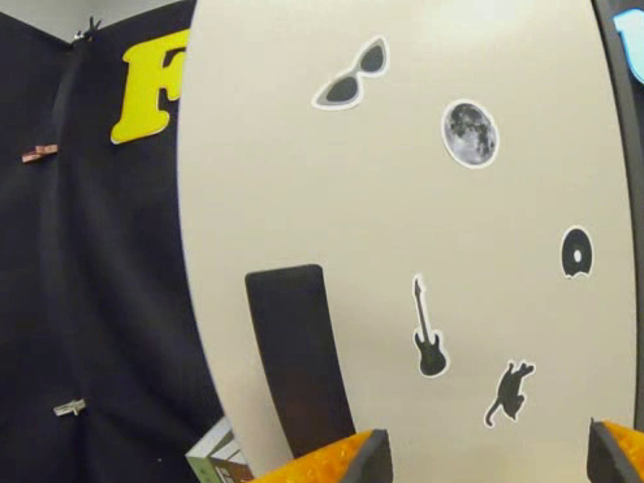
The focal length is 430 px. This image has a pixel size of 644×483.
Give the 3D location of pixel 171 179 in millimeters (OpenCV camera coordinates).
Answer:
(-328, -145, 856)

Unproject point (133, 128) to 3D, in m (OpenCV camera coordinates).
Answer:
(-0.475, -0.295, 0.919)

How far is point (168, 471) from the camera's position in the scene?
33.74 inches

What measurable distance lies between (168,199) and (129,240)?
13.9 cm

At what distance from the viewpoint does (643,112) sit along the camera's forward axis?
65.5 centimetres

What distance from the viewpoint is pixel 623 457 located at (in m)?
0.087

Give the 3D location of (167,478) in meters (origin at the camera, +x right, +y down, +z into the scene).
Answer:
(-0.454, 0.630, 0.859)

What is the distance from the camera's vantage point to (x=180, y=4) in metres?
0.920

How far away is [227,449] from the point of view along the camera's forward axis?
560mm

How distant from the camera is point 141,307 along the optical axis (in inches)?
33.33

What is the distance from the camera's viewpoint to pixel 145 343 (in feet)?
2.762

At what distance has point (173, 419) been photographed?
850mm

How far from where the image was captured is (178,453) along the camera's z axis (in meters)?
0.845
